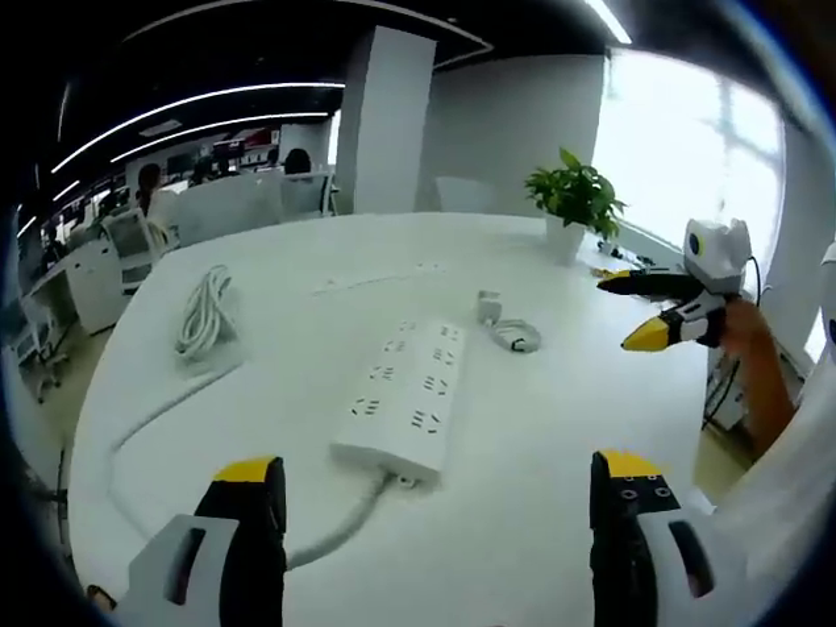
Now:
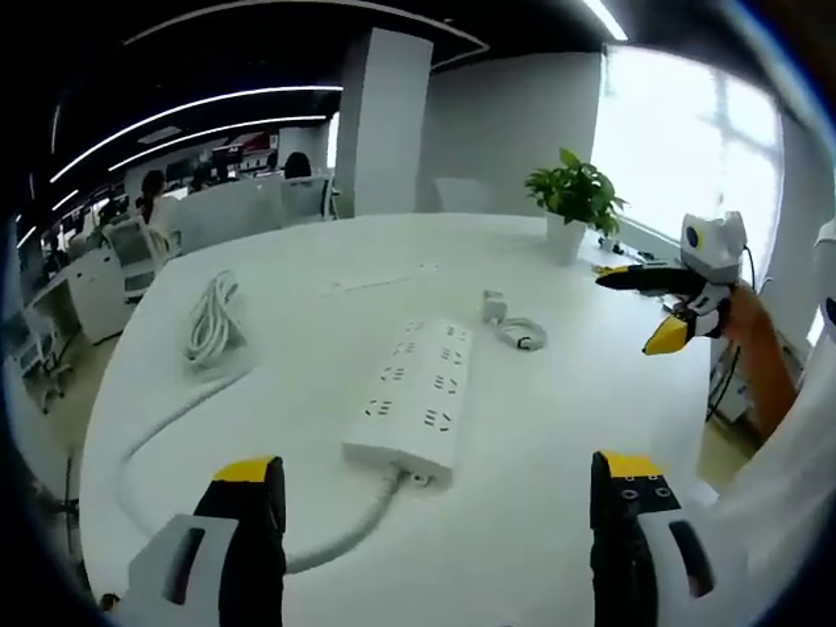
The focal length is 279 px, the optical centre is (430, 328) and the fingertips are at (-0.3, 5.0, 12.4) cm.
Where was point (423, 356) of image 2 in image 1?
[414, 355]
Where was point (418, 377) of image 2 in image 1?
[408, 377]
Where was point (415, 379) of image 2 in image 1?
[406, 379]
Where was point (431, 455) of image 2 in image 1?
[418, 457]
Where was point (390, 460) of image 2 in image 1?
[377, 462]
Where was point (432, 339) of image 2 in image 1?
[425, 338]
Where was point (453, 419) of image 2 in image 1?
[442, 421]
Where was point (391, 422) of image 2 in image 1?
[378, 422]
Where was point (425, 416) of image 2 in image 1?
[413, 417]
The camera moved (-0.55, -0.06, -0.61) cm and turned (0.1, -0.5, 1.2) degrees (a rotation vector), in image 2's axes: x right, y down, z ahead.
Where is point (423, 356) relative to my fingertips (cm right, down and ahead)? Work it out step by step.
Same point in image 1: (414, 355)
Lens distortion: small
With the camera's turn undone = (414, 355) rotated by (-0.1, 0.5, -1.2) degrees = (417, 356)
Parallax in x = 417 − 423 = -6 px, too small to triangulate
Depth ≈ 29.1 cm
Right of the camera = (x − centre x) × depth / focal length = (423 − 430) × 29.1 / 279 = -0.7 cm
Down from the camera = (y − centre y) × depth / focal length = (356 − 328) × 29.1 / 279 = 2.9 cm
Offset = (right, down, depth) − fingertips = (-0.7, 2.9, 29.1) − (-0.3, 5.0, 12.4) = (-0.4, -2.1, 16.7) cm
Would the fingertips close on that exact spot? no
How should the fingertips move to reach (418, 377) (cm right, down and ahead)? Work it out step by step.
Same point in image 1: (408, 377)
Lens distortion: small
With the camera's turn undone = (408, 377) rotated by (-0.1, 0.5, -1.2) degrees = (411, 378)
Parallax in x = 411 − 418 = -7 px, too small to triangulate
Depth ≈ 26.4 cm
Right of the camera = (x − centre x) × depth / focal length = (418 − 430) × 26.4 / 279 = -1.1 cm
Down from the camera = (y − centre y) × depth / focal length = (377 − 328) × 26.4 / 279 = 4.6 cm
Offset = (right, down, depth) − fingertips = (-1.1, 4.6, 26.4) − (-0.3, 5.0, 12.4) = (-0.8, -0.4, 14.0) cm
Would the fingertips close on that exact spot? no
